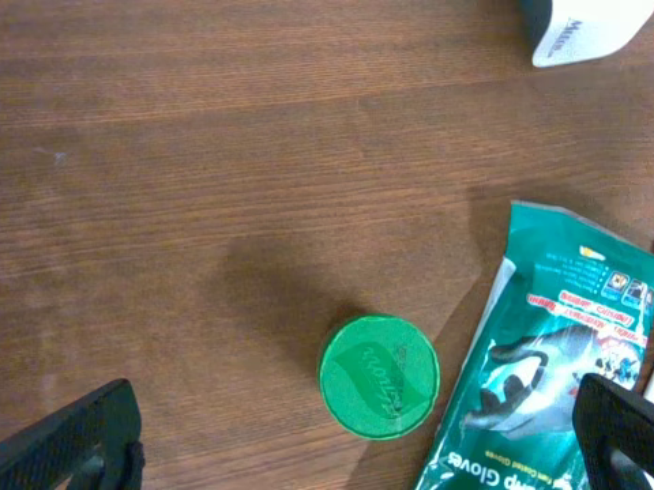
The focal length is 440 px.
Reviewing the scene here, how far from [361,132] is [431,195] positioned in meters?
0.074

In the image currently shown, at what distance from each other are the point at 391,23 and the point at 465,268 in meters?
0.213

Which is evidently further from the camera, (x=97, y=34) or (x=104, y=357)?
(x=97, y=34)

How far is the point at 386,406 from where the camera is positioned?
0.240 metres

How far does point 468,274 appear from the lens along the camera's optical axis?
13.07 inches

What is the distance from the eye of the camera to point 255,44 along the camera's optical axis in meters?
0.360

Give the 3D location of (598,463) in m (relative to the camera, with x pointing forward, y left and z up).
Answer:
(0.082, -0.053, -0.043)

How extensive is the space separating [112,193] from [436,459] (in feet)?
0.976

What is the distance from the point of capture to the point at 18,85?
348 millimetres

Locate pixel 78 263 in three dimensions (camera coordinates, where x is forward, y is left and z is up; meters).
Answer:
(0.325, 0.175, -0.013)

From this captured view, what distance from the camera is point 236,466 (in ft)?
0.999

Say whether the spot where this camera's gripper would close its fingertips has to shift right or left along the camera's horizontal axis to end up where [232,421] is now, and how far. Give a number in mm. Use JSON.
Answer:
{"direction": "left", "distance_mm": 71}

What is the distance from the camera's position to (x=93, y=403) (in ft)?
0.270

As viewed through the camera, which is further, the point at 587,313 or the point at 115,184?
the point at 115,184

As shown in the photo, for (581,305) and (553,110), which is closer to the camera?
(581,305)

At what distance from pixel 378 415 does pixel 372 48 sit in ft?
0.931

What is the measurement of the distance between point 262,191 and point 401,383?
176 millimetres

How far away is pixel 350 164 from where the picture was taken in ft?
1.129

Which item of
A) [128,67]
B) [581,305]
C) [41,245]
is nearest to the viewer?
[581,305]

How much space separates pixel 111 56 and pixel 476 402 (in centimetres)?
37.7

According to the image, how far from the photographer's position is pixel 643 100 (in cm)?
36.3

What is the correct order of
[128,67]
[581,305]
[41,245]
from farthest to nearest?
[128,67]
[41,245]
[581,305]

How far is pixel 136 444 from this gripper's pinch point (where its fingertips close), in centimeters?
4.9

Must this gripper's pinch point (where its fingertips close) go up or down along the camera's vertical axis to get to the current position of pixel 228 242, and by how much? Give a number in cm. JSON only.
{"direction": "up", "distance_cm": 3.5}

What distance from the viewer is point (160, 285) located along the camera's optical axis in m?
0.324

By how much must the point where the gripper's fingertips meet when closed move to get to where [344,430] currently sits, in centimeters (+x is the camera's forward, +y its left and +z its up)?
(21.5, -0.6, -9.7)

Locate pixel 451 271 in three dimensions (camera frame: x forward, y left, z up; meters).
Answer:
(0.332, -0.095, -0.020)
